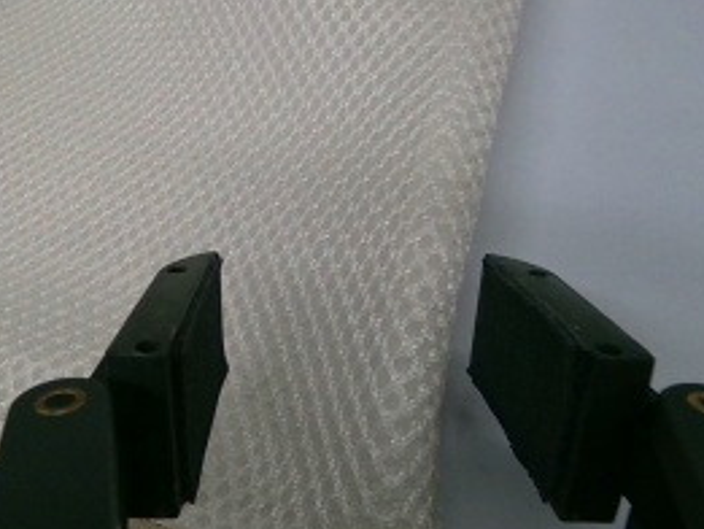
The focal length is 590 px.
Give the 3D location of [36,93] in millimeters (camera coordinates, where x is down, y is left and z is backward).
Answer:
(-56, 103, -183)

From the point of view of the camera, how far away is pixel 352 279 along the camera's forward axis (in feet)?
0.416

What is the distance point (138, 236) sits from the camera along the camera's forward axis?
15.2cm

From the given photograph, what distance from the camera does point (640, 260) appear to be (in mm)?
140

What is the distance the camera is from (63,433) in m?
0.061

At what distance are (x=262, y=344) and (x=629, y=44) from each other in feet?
0.406

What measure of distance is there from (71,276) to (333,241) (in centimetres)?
7.3

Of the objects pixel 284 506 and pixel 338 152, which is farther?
pixel 338 152

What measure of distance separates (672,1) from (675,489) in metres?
0.148

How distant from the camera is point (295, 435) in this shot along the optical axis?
0.111 metres

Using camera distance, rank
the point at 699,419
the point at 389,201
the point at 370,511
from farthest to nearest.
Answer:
the point at 389,201
the point at 370,511
the point at 699,419

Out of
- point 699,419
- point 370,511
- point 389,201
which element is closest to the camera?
point 699,419

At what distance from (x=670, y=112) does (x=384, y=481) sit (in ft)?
0.383

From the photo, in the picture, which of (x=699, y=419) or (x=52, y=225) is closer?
(x=699, y=419)

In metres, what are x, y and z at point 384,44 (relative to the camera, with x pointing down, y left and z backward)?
(-0.060, -0.008, -0.163)

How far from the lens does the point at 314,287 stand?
128 mm

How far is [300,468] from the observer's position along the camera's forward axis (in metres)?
0.107

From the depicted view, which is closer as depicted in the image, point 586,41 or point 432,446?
point 432,446

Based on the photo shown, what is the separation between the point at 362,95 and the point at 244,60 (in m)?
0.040

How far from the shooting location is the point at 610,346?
75mm

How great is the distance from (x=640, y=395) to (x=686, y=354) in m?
0.069

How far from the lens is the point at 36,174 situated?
16.7 centimetres

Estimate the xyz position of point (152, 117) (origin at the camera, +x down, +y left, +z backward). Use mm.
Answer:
(-43, 59, -169)
